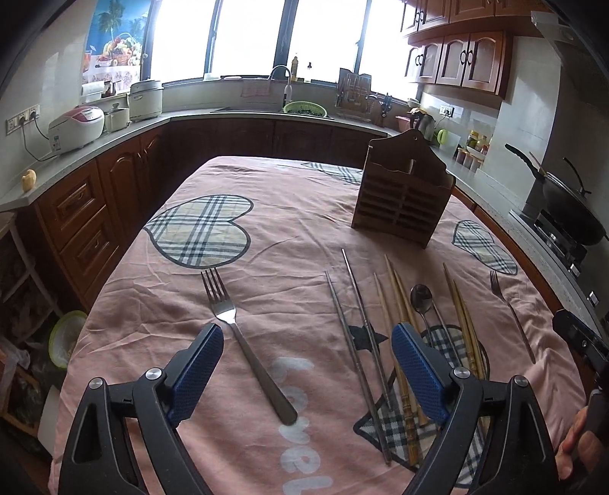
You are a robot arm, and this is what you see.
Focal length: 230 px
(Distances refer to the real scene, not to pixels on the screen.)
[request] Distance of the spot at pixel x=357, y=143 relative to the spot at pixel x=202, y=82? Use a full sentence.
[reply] The direct distance between the spot at pixel x=202, y=82 and the spot at pixel x=357, y=143 works out to 1.4 meters.
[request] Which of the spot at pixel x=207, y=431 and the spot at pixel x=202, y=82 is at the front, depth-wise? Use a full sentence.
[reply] From the camera's viewpoint, the closer of the spot at pixel x=207, y=431 and the spot at pixel x=202, y=82 is the spot at pixel x=207, y=431.
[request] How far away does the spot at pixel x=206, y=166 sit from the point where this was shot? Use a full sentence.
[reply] The z-distance from the camera to the spot at pixel x=206, y=166 is 0.6 meters.
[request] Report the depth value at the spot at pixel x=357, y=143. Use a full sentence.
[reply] In this image, the depth of the spot at pixel x=357, y=143 is roughly 1.4 meters.
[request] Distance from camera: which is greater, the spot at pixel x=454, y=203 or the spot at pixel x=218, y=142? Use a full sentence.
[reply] Of the spot at pixel x=454, y=203 and the spot at pixel x=218, y=142, the one sitting further away is the spot at pixel x=218, y=142.
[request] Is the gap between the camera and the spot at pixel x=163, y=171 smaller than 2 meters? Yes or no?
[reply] Yes
